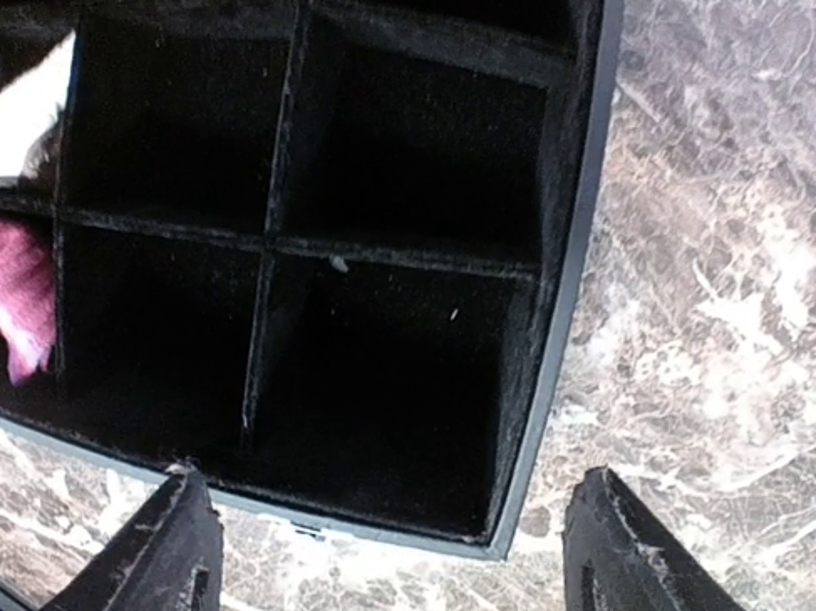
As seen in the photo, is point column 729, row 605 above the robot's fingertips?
no
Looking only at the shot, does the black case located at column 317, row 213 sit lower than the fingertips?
no
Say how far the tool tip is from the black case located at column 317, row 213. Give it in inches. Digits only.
5.8
